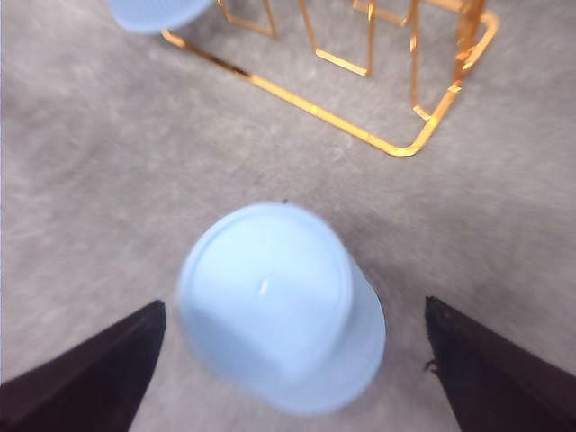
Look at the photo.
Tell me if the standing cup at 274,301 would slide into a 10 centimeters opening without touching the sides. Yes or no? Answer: yes
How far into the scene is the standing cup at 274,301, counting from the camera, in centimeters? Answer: 12.4
